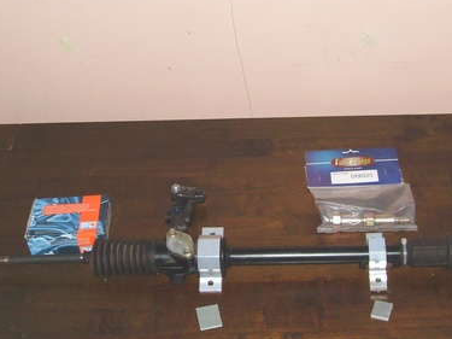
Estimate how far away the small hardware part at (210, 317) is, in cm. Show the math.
Edge pixels: (206, 305), (211, 330)
True span ~ 3.7 cm
Span in the image = sqrt((211 - 206)**2 + (330 - 305)**2) = 25 px
Focal length ~ 780 px
Distance = focal length * true span / span in the image = 780 * 3.7 / 25 = 115.4 cm
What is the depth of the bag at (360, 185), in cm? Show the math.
Edge pixels: (308, 189), (411, 189)
True span ~ 17.9 cm
Span in the image = 411 - 308 = 103 px
Distance = focal length * true span / span in the image = 780 * 17.9 / 103 = 135.6 cm
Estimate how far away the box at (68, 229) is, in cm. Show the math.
Edge pixels: (25, 228), (111, 222)
True span ~ 14.0 cm
Span in the image = sqrt((111 - 25)**2 + (228 - 222)**2) = 86 px
Distance = focal length * true span / span in the image = 780 * 14.0 / 86 = 127.0 cm
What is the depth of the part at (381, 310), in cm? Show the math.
Edge pixels: (384, 300), (379, 320)
True span ~ 3.2 cm
Span in the image = sqrt((384 - 379)**2 + (320 - 300)**2) = 21 px
Distance = focal length * true span / span in the image = 780 * 3.2 / 21 = 118.9 cm
